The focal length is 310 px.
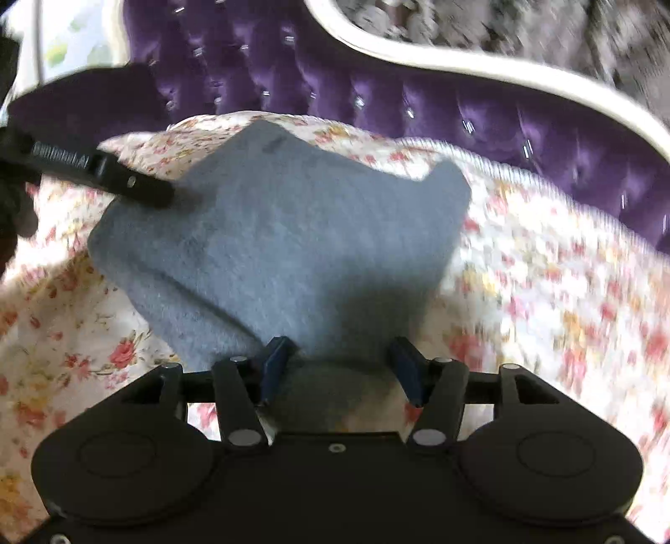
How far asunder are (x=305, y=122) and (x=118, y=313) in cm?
38.4

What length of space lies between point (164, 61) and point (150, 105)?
0.10 m

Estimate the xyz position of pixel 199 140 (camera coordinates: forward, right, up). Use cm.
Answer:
(42.4, -21.9, 21.2)

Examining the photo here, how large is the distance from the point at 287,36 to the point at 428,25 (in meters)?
0.27

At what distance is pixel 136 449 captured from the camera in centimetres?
4.5

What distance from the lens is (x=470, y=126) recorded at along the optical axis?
42.1cm

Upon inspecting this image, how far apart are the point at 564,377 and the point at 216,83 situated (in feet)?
2.36

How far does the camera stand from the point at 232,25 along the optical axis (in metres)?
0.45

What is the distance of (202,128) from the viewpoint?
49.2cm

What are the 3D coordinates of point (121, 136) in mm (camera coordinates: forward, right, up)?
(455, -426, 272)

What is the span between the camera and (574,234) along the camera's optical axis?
0.30 m

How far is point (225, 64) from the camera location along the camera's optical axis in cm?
49.9

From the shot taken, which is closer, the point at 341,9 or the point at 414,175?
the point at 414,175

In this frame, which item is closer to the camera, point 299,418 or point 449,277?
point 299,418

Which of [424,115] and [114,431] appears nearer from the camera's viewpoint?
[114,431]

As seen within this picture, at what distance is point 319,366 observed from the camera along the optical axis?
0.457 ft

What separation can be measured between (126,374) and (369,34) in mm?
614

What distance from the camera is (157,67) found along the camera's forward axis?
467 mm

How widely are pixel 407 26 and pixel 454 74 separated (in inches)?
6.05

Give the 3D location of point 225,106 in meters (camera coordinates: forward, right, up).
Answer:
(0.556, -0.239, 0.355)

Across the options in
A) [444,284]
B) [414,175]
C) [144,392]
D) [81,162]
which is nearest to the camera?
[144,392]

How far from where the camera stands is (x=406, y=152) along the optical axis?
387 millimetres

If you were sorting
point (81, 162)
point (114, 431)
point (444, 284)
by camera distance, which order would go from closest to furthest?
point (114, 431), point (81, 162), point (444, 284)
